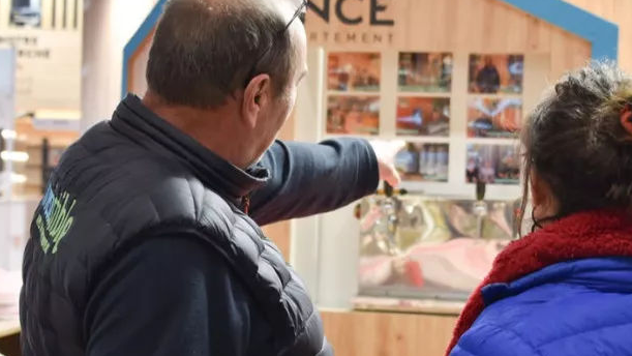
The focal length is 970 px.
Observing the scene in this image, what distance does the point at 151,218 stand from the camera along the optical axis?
3.56 ft

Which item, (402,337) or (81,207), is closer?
(81,207)

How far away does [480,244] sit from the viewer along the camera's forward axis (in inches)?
173

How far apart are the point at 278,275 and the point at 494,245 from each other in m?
3.32

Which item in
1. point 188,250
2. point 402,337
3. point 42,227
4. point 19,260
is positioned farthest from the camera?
point 19,260

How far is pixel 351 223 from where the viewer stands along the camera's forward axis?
4.61 meters

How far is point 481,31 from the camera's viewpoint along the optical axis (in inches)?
149

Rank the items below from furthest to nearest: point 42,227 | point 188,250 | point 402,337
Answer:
point 402,337
point 42,227
point 188,250

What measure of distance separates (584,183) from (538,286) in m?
0.15

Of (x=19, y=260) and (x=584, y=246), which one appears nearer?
(x=584, y=246)

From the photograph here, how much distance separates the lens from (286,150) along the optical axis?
1.89 m

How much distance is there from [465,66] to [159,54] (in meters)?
3.28

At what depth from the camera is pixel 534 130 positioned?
1300 mm

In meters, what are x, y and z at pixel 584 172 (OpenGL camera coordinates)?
(0.35, 0.01, -1.26)

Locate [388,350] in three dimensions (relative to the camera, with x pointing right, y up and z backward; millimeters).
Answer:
(319, -758, -4276)

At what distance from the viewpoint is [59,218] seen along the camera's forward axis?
4.02 feet

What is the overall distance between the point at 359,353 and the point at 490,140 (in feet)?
3.73

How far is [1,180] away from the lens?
36.4 feet

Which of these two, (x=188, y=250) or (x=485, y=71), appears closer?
(x=188, y=250)

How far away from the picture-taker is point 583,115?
126 cm

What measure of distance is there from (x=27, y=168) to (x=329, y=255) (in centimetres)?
906

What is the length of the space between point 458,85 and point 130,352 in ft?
11.5

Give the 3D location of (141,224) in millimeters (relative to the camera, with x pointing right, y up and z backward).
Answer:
(-190, -50, -1086)
